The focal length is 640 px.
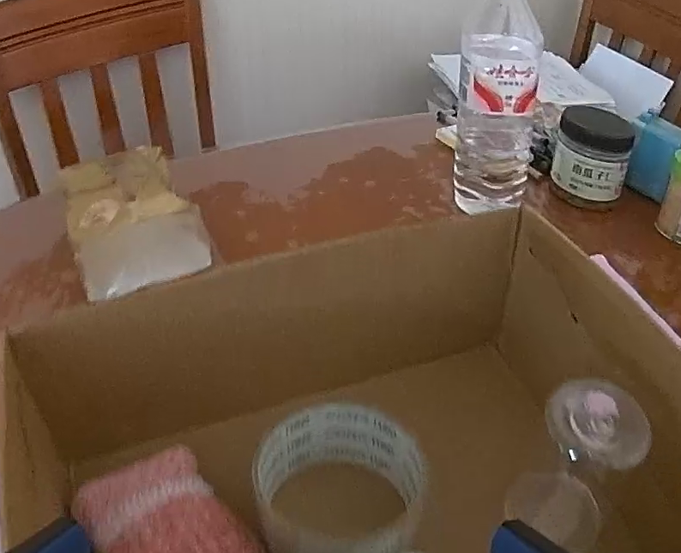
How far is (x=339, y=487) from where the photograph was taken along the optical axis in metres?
0.320

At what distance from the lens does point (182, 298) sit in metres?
0.292

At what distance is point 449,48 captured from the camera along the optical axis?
4.185ft

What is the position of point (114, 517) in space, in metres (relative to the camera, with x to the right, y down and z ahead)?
(-0.102, 0.108, 0.262)

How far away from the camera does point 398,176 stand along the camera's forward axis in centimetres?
59.0

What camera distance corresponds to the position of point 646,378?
0.281 m

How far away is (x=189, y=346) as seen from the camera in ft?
1.012

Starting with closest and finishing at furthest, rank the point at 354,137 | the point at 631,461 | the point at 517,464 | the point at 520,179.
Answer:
the point at 631,461 → the point at 517,464 → the point at 520,179 → the point at 354,137

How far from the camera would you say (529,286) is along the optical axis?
360 mm

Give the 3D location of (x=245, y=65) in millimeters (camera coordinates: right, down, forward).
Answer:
(-164, -387, 1111)

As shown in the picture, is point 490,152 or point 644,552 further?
point 490,152

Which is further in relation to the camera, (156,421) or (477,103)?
(477,103)

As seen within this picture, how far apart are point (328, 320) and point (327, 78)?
0.956m

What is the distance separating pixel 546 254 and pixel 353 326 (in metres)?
0.114

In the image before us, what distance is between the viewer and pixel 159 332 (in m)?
0.296

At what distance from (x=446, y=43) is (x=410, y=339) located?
1.056 metres

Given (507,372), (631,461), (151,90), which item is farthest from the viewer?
(151,90)

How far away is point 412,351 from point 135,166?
0.244 m

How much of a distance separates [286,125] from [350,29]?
0.227 m

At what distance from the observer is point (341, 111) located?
4.104ft

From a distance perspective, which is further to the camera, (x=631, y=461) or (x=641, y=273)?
(x=641, y=273)

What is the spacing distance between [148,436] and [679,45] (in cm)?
120.4

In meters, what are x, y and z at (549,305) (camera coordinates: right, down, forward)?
(0.117, 0.014, 0.347)
